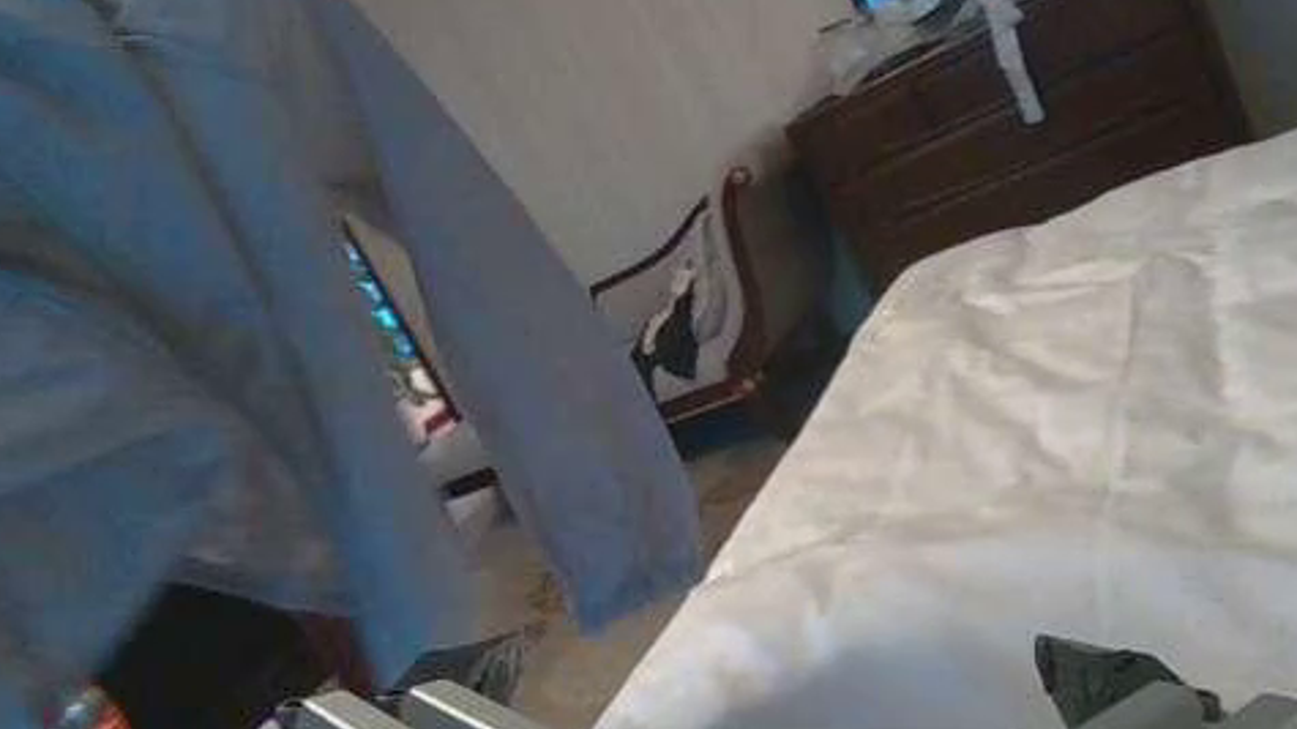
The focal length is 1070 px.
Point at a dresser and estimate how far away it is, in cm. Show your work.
Location: (927, 162)
Endpoints: (824, 194), (1213, 35)
Apparent size = √((1213 − 824)² + (194 − 35)²) = 420 px
True size ≈ 114.0 cm
Depth = focal length × true size ÷ apparent size = 1070 × 114.0 ÷ 420 = 290.4 cm
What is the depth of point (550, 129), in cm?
407.4
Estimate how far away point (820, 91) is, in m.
3.304
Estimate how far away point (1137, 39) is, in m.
2.794
